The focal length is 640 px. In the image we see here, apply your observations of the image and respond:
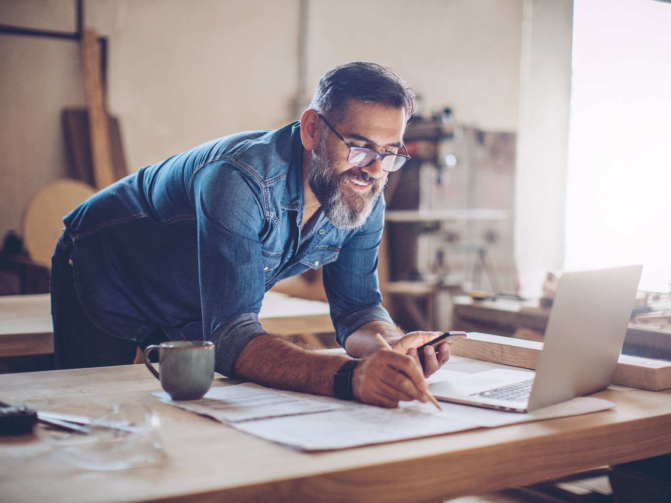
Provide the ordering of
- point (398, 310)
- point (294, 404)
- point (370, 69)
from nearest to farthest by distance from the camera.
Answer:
point (294, 404) → point (370, 69) → point (398, 310)

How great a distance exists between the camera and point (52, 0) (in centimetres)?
511

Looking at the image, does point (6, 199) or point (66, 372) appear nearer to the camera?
point (66, 372)

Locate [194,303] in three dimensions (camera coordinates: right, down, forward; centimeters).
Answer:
(-39, 14, 176)

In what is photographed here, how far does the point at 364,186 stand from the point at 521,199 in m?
5.73

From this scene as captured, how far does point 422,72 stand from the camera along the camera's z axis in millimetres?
7007

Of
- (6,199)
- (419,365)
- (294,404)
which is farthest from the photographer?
(6,199)

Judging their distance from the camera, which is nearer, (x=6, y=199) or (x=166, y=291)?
(x=166, y=291)

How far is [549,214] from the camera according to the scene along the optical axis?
664cm

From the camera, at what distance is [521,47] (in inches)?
304

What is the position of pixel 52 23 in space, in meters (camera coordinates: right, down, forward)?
(-2.25, -1.81, 5.13)

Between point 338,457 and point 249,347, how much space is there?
0.49 metres

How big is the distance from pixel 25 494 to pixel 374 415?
52 cm

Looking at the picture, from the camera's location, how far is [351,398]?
1.14m

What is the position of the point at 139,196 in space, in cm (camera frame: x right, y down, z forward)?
(-55, -15, 180)

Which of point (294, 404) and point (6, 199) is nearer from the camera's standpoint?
point (294, 404)

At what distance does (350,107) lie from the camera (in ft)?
4.98

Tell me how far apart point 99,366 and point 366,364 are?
981 millimetres

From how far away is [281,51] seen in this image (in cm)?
618

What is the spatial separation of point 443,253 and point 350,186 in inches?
184

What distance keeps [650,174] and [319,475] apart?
5.44 m

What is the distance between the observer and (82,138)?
5180 mm

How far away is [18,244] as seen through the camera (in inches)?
190
